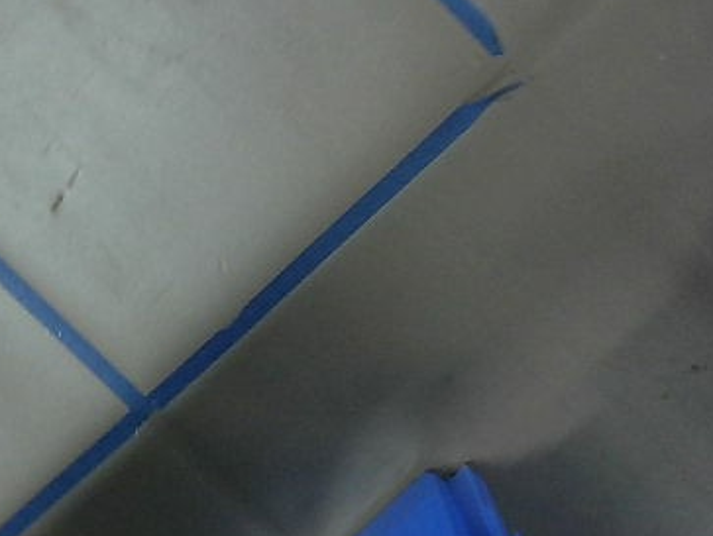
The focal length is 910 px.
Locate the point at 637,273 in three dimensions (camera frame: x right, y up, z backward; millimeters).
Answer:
(129, -3, -436)

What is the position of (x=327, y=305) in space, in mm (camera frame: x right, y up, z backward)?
(-14, -18, -432)

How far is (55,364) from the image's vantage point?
432 millimetres

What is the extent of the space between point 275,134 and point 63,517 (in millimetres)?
220

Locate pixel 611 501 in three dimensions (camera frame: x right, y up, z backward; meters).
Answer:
(0.123, -0.113, -0.455)

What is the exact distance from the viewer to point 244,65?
41.1 cm

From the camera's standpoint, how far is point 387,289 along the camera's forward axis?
1.418ft

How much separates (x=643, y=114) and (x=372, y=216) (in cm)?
12.8

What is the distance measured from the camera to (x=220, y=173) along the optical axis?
419 millimetres

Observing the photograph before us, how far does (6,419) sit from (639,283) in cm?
31.1

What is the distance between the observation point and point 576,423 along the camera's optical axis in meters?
0.447

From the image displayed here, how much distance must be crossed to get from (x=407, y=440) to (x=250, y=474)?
79 millimetres

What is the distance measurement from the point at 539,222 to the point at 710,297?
0.284ft

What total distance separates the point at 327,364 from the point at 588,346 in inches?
4.83

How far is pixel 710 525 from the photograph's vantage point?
1.506 ft

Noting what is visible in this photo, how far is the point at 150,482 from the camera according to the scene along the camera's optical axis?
44.4 cm

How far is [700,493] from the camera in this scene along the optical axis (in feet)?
1.497

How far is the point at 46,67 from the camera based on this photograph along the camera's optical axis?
0.407 m
